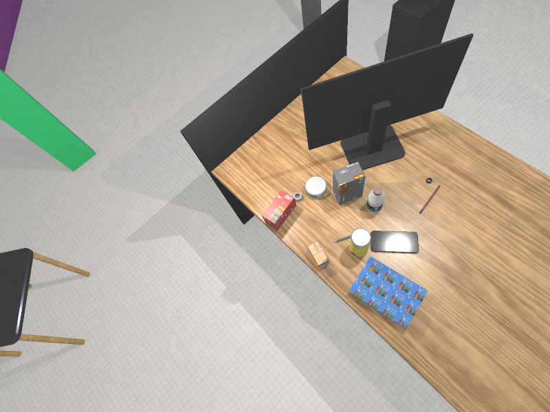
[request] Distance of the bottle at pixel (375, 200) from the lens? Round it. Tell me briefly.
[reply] 4 ft or so.
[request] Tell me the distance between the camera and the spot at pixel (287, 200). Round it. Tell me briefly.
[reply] 4 ft.
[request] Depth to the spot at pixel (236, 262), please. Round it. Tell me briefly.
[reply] Estimated at 6 ft.
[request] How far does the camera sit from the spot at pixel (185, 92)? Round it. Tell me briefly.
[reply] Depth: 8 ft.
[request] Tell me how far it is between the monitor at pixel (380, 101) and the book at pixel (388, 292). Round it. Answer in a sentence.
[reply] It's about 2 ft.
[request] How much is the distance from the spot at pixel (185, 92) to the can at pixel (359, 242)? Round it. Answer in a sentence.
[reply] I get 6 ft.
